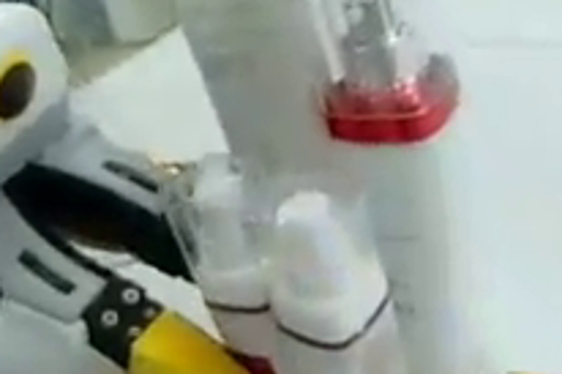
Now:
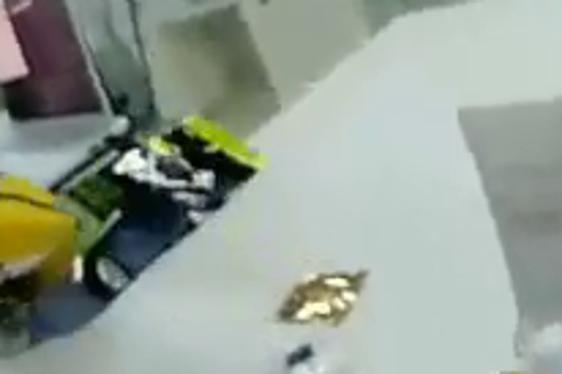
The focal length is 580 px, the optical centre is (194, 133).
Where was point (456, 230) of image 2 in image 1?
hidden
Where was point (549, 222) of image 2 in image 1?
[256, 62]
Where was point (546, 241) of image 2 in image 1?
[258, 86]
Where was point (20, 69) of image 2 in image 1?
out of view
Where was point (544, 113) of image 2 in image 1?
out of view
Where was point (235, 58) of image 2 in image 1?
out of view
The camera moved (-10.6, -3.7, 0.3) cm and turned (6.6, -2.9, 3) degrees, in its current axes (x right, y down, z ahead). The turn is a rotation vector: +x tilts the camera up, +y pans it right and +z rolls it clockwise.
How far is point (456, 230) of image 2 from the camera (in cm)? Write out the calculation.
Same point in image 1: hidden, so can't triangulate
Estimated depth ≈ 45.0 cm
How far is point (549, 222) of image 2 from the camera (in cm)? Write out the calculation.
Same point in image 1: (256, 62)
Lens distortion: too large to triangulate
Estimated depth ≈ 19.0 cm
